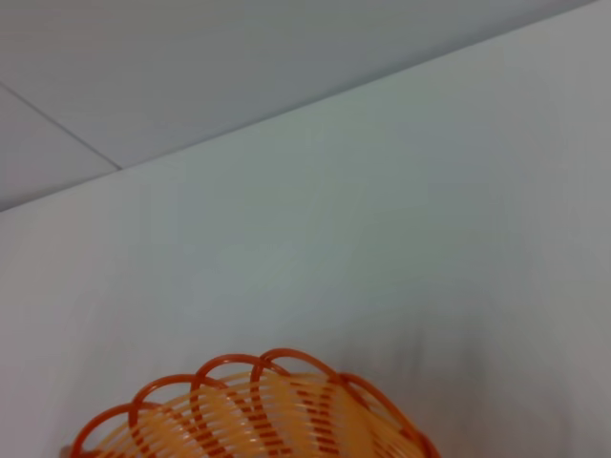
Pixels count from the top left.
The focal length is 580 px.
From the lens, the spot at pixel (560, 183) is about 25.7 centimeters away.
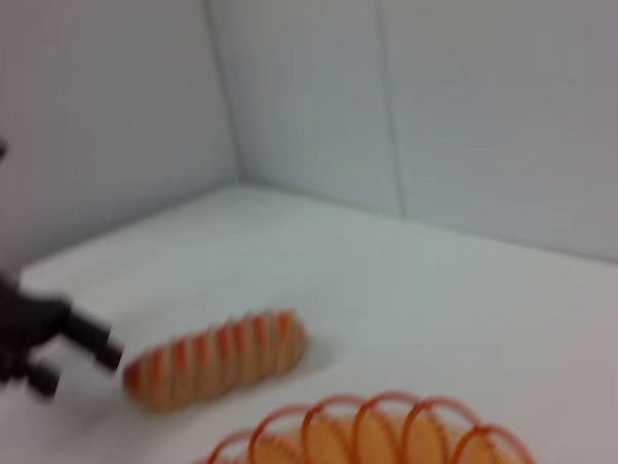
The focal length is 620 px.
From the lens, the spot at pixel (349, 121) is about 77.3 centimeters away.
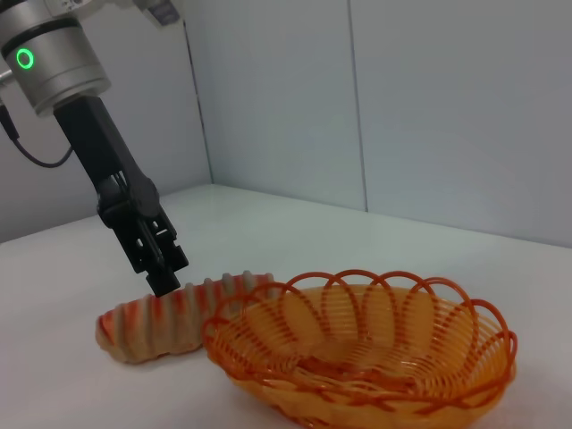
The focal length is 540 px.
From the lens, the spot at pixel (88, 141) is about 35.3 centimeters away.
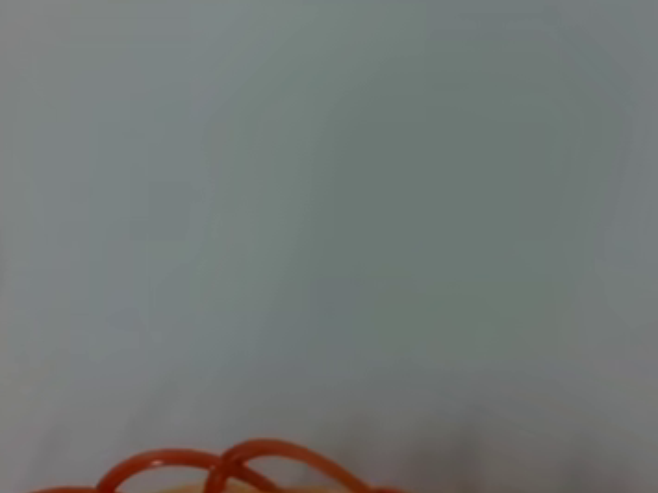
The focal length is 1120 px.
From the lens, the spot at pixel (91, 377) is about 31.5 centimeters away.
